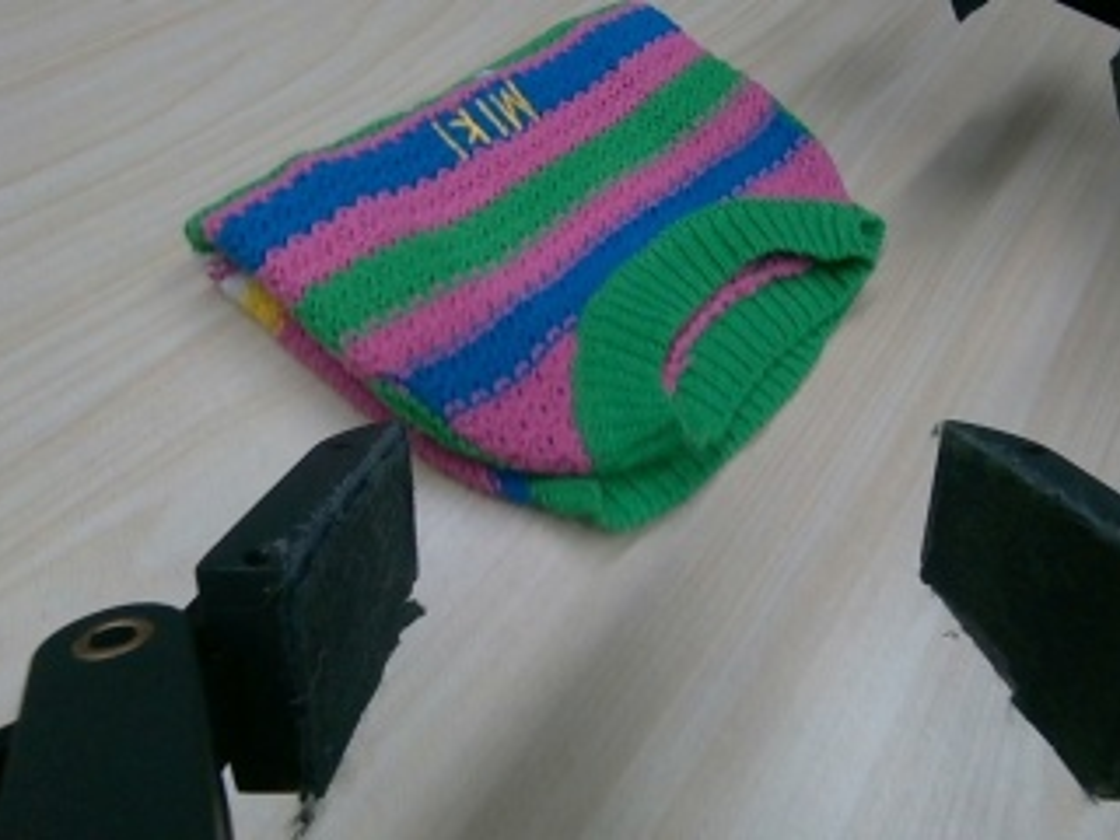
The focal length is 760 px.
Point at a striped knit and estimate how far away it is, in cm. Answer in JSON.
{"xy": [558, 264], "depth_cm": 20.0}
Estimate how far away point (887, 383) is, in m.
0.214
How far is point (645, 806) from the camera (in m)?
0.146
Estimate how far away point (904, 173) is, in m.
0.269
